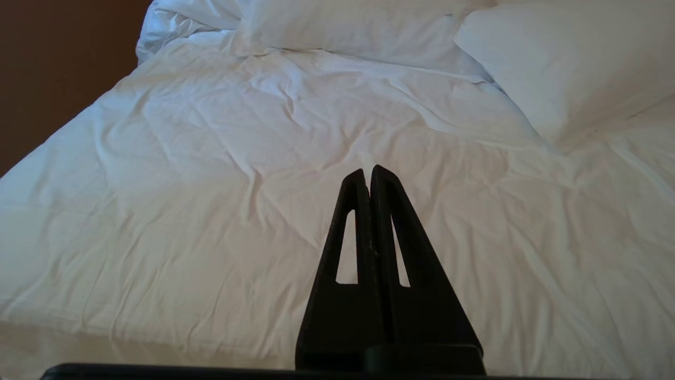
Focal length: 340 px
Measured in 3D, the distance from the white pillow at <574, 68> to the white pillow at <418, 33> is 38.2cm.
